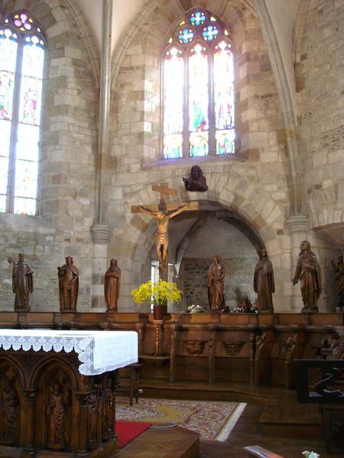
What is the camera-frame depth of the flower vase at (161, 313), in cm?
1008.6
